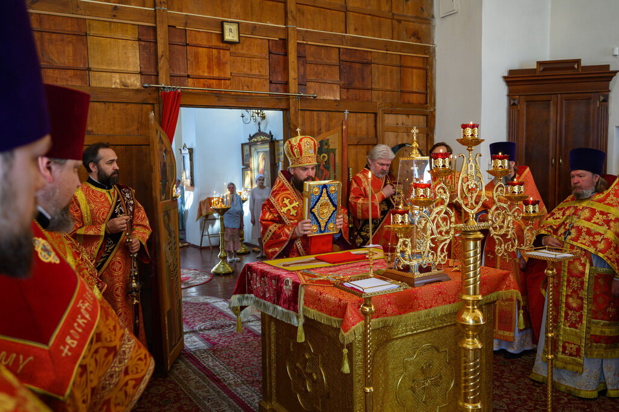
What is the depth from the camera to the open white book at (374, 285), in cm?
227.1
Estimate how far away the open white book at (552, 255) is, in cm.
270.1
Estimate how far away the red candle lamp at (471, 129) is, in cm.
216.4
